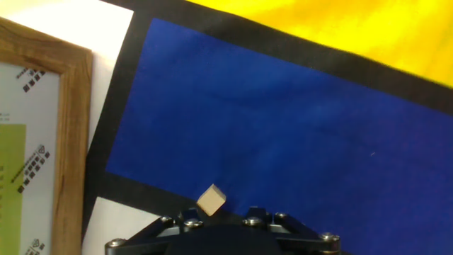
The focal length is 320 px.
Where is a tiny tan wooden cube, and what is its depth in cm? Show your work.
Position in the image: (213, 198)
Edge pixels: (203, 209), (221, 191)
Span in pixels = √((221 − 203)² + (209 − 191)²) = 25 px
Actual span ≈ 2.4 cm
Distance from the camera = focal length × actual span ÷ span in pixels = 320 × 2.4 ÷ 25 = 30.7 cm
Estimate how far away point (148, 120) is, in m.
0.32
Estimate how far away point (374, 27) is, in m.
0.32
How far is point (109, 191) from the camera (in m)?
0.32
